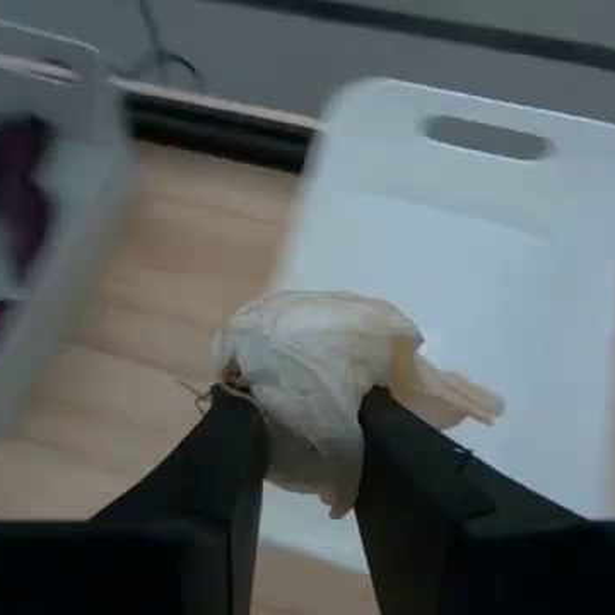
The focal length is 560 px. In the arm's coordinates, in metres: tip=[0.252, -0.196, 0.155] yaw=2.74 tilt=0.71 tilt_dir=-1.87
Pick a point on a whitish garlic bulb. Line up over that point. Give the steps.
Whitish garlic bulb: pixel (322, 385)
Going straight down, the gripper lands at: (308, 406)
Offset right in the image ≈ 0.002 m
Offset up in the image ≈ 0.001 m
Image right, in the arm's axes = (cos(yaw), sin(yaw)) = (cos(2.74), sin(2.74)) = (-0.920, 0.391)
Image up, in the arm's axes = (-sin(yaw), cos(yaw)) = (-0.391, -0.920)
Move = offset right × image right + offset up × image up = 0.002 × (-0.920, 0.391) + 0.001 × (-0.391, -0.920) = (-0.002, 0.000) m
New position = tip + move = (0.252, -0.196) + (-0.002, 0.000) = (0.250, -0.196) m
Length of the move = √((-0.002)² + 0.000²) = 0.002 m
Lined up before moving (within 0.02 m)? 0.002 < 0.02, so yes
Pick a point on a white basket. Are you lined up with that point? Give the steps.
White basket: pixel (480, 257)
Going straight down, the gripper lands at: (308, 406)
Offset right in the image ≈ 0.093 m
Offset up in the image ≈ 0.107 m
Image right, in the arm's axes = (cos(yaw), sin(yaw)) = (cos(2.74), sin(2.74)) = (-0.920, 0.391)
Image up, in the arm's axes = (-sin(yaw), cos(yaw)) = (-0.391, -0.920)
Move = offset right × image right + offset up × image up = 0.093 × (-0.920, 0.391) + 0.107 × (-0.391, -0.920) = (-0.127, -0.062) m
New position = tip + move = (0.252, -0.196) + (-0.127, -0.062) = (0.125, -0.258) m
Length of the move = √((-0.127)² + (-0.062)²) = 0.141 m
Lined up (within 0.02 m)? 0.141 ≥ 0.02, so no
